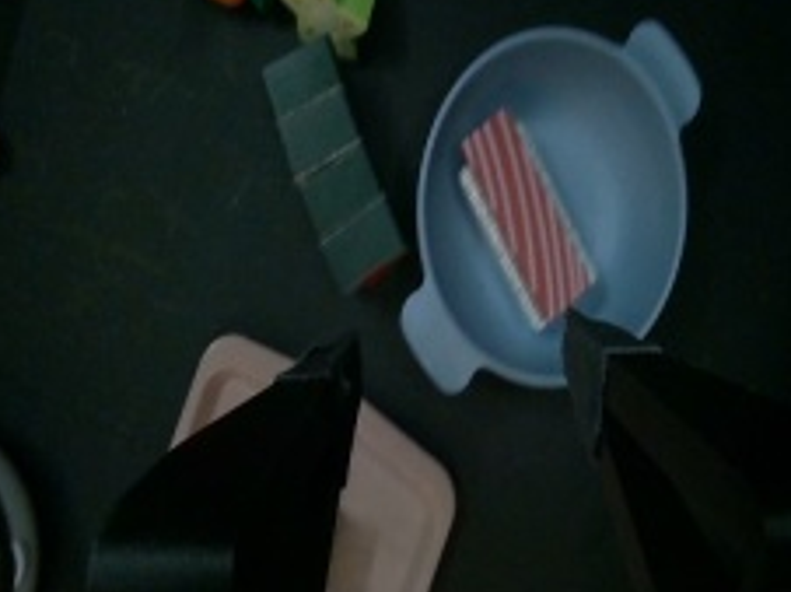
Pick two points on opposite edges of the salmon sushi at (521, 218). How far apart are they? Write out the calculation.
True size ~ 3.5 cm
Opposite edges: (488, 235), (557, 201)
Size in the image = sqrt((557 - 488)**2 + (235 - 201)**2) = 77 px
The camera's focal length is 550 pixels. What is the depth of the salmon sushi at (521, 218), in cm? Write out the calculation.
Depth = focal length * true size / size in the image = 550 * 3.5 / 77 = 25.0 cm
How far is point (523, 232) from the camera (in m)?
0.26
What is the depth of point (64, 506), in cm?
30.5
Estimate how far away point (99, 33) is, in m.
0.30
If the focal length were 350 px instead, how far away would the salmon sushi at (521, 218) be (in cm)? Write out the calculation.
Depth = focal length * true size / size in the image = 350 * 3.5 / 77 = 15.9 cm
